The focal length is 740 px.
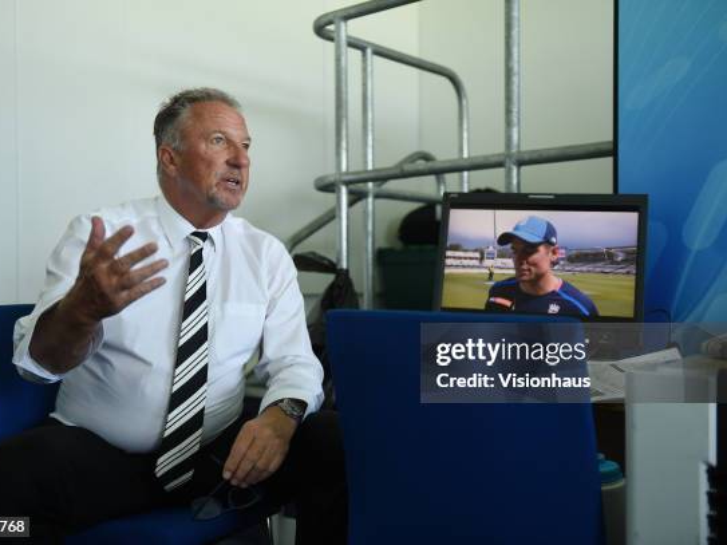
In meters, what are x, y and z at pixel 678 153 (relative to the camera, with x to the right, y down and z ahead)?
(0.76, -0.29, 1.80)

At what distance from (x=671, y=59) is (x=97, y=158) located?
185 cm

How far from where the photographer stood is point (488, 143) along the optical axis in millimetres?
3752

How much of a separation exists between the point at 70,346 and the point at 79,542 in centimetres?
33

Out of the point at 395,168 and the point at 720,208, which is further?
the point at 395,168

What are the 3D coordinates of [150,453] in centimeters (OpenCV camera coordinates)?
(-41, 35, 142)

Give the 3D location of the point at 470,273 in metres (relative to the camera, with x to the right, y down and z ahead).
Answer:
(0.26, 0.00, 1.78)

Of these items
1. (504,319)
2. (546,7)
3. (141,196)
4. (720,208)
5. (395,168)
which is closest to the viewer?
(504,319)

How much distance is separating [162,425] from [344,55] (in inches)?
54.2

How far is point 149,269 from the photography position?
45.3 inches

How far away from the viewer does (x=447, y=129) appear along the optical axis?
3886 millimetres

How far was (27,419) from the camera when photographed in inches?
57.4

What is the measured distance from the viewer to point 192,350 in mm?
1479

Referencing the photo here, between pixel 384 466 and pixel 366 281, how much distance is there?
5.26 feet

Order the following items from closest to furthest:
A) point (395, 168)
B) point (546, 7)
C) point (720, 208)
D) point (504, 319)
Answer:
point (504, 319) → point (720, 208) → point (395, 168) → point (546, 7)

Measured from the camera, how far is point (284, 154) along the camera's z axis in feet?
10.8

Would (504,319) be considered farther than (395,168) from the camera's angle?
No

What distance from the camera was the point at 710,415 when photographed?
79 cm

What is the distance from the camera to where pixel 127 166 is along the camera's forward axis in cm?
266

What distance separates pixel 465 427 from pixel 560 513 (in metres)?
0.16

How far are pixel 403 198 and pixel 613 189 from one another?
1098mm

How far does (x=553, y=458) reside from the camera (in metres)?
0.94

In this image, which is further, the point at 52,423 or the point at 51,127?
the point at 51,127
